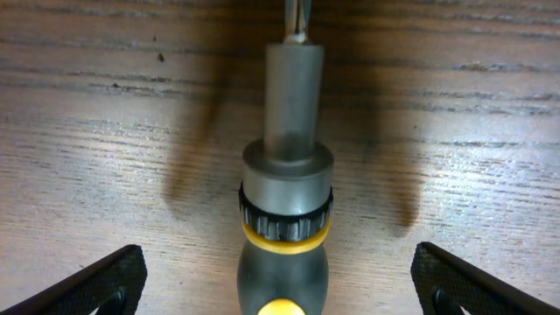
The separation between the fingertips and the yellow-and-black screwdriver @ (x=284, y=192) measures 4 cm.
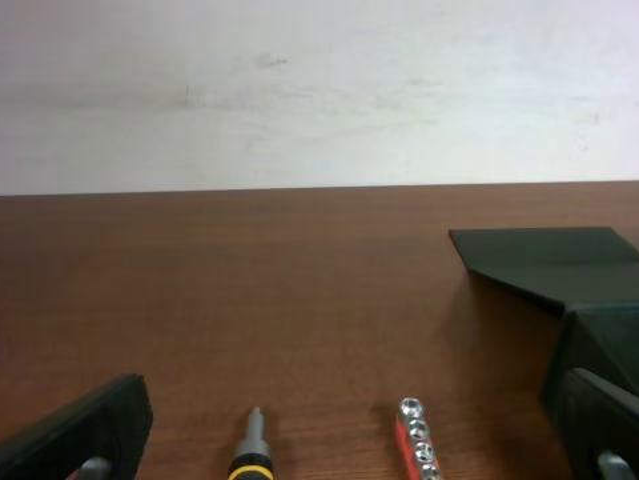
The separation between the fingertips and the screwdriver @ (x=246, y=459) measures 18 cm.
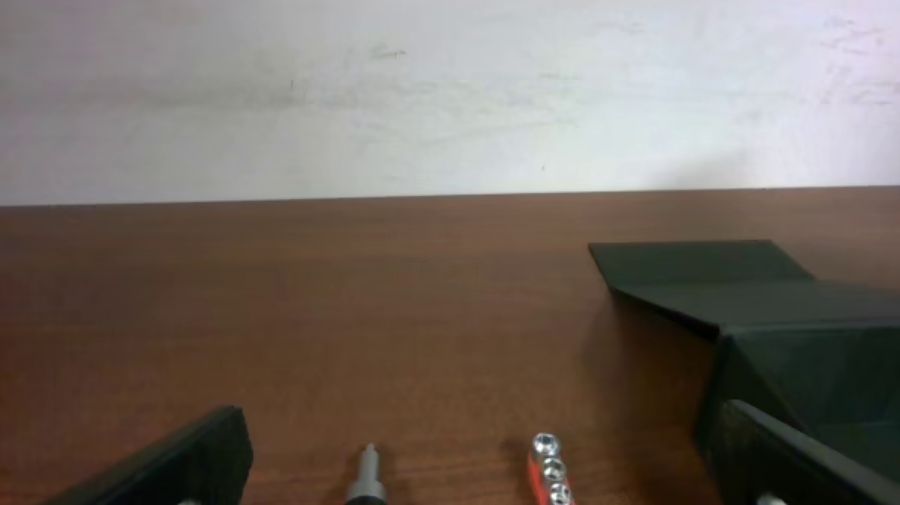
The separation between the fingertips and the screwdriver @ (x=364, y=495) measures 18 cm.
